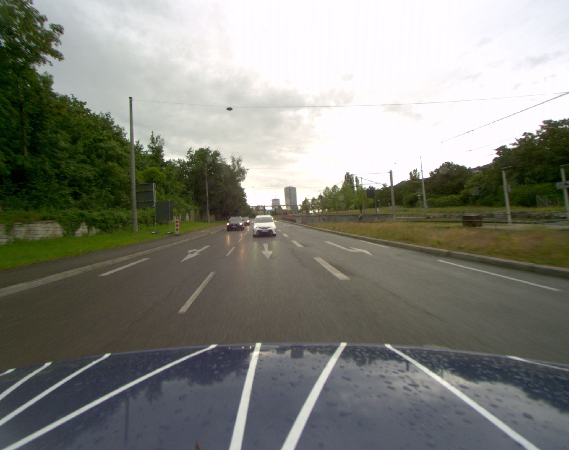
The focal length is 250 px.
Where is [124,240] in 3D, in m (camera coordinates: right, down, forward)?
(-10.29, 0.97, 14.99)

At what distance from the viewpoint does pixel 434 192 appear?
77.0 m

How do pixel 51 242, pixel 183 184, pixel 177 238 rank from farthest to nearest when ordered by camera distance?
pixel 183 184 > pixel 177 238 > pixel 51 242

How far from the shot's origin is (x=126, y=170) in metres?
24.2

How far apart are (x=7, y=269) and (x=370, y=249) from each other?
532 inches

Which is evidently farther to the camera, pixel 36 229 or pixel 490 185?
pixel 490 185

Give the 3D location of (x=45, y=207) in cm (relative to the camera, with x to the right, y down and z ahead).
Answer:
(-1467, -106, 1385)

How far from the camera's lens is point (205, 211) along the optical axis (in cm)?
5372

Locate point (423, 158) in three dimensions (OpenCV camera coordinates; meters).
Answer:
(26.42, -12.88, 51.80)

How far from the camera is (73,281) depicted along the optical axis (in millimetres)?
6660

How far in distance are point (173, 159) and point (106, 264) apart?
155ft

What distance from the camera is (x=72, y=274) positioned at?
693 centimetres

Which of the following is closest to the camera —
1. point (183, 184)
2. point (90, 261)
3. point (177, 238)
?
point (90, 261)

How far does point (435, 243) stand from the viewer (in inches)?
425

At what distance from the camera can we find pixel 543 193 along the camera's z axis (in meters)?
43.3

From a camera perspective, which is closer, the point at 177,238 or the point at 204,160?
the point at 177,238

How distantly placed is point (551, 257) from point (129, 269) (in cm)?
1233

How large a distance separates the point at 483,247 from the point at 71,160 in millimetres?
24669

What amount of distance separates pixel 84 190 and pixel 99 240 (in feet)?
25.9

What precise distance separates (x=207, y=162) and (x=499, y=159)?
61.1 metres

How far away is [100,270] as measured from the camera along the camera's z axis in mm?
7817

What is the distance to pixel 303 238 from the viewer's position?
712 inches

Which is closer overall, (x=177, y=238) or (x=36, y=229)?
(x=36, y=229)
